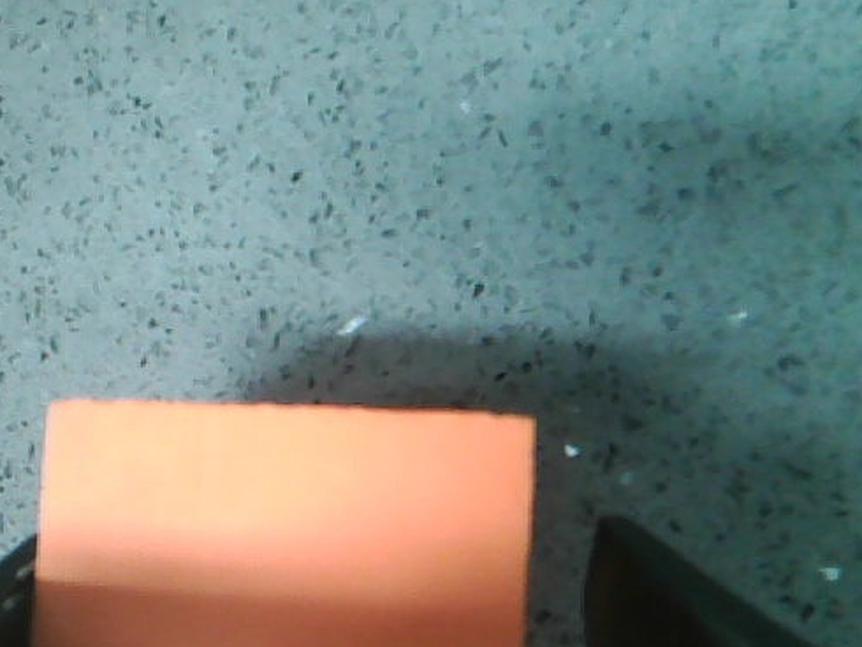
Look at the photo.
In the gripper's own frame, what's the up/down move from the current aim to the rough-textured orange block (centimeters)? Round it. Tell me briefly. That's 1 cm up, gripper frame.
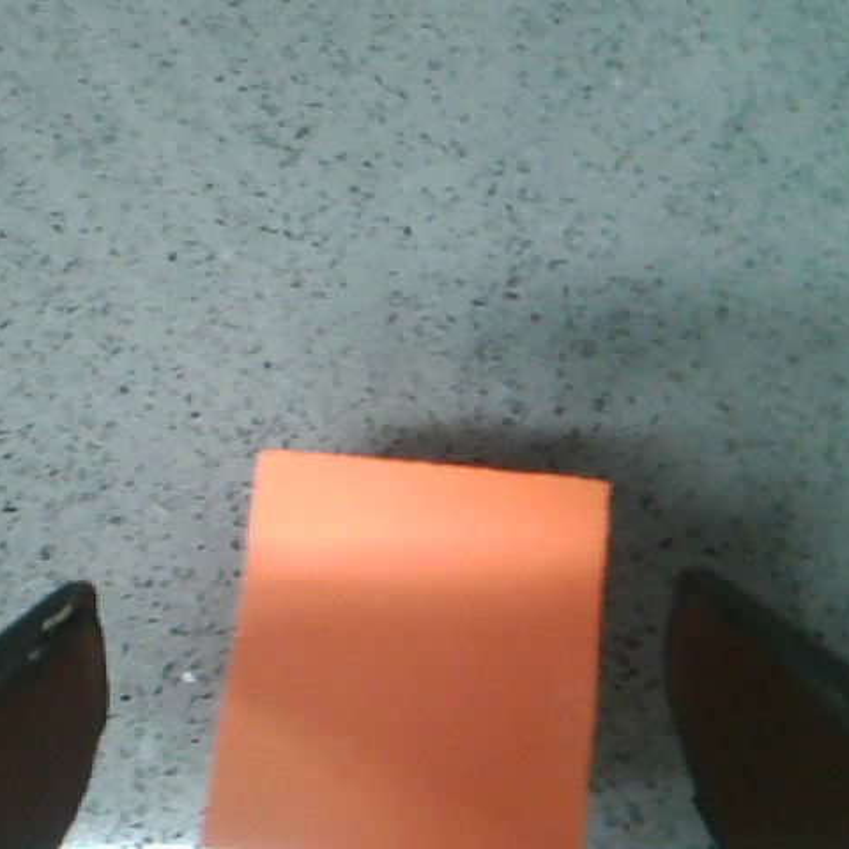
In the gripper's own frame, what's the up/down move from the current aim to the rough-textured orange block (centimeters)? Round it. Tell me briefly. That's 2 cm down, gripper frame.
